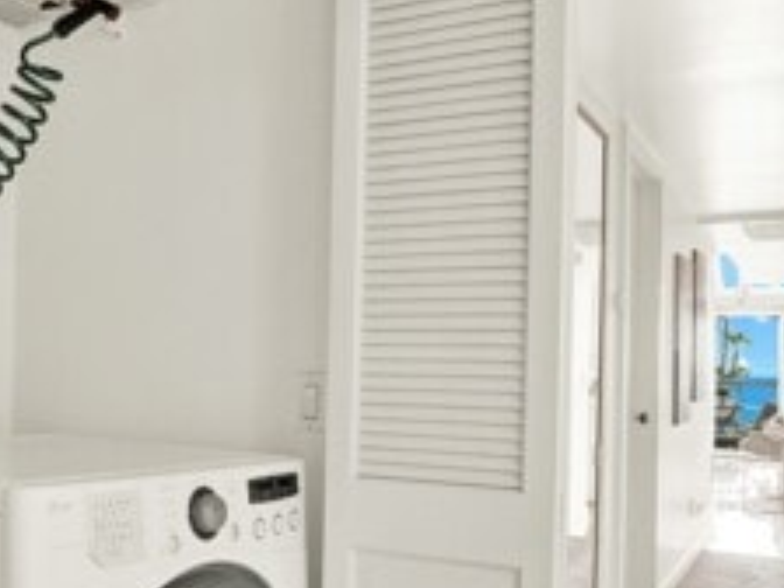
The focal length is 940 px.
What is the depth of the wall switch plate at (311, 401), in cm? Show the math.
Edges: (314, 369), (310, 433)
Physical size ≈ 12.1 cm
Apparent size = √((314 − 310)² + (433 − 369)²) = 64 px
Distance = focal length × physical size ÷ apparent size = 940 × 12.1 ÷ 64 = 177.7 cm
